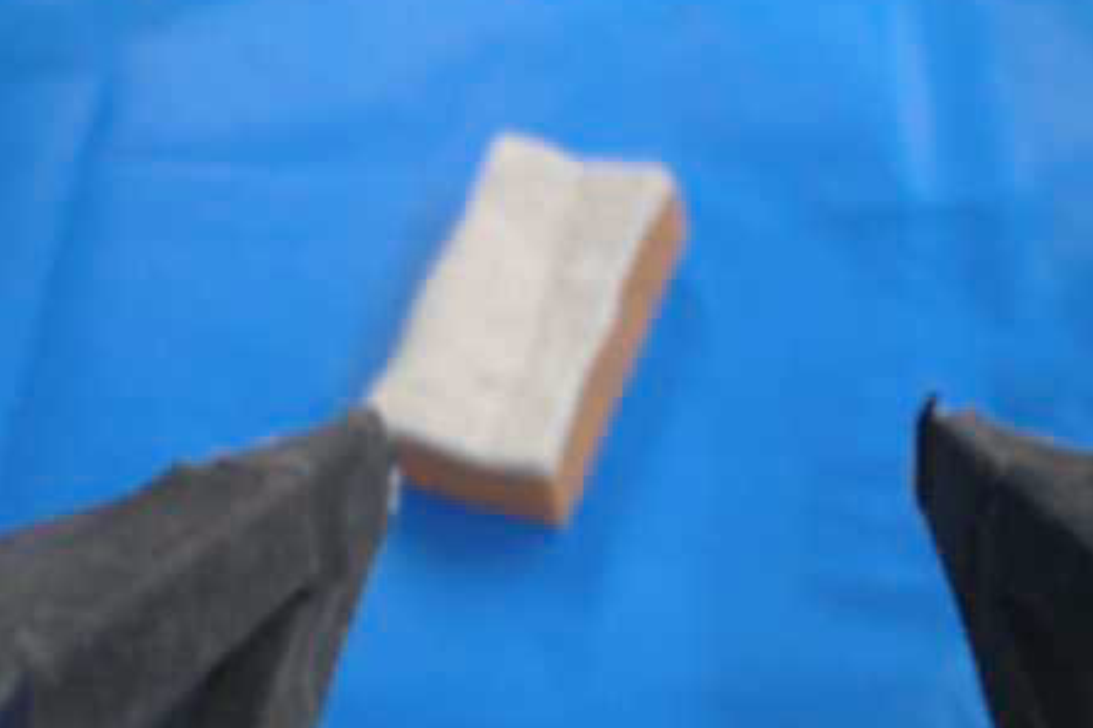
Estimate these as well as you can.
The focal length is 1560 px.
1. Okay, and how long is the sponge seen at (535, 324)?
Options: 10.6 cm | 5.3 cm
10.6 cm
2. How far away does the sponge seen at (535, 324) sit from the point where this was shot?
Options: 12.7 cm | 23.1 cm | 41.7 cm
41.7 cm
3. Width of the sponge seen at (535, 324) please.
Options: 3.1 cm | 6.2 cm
6.2 cm
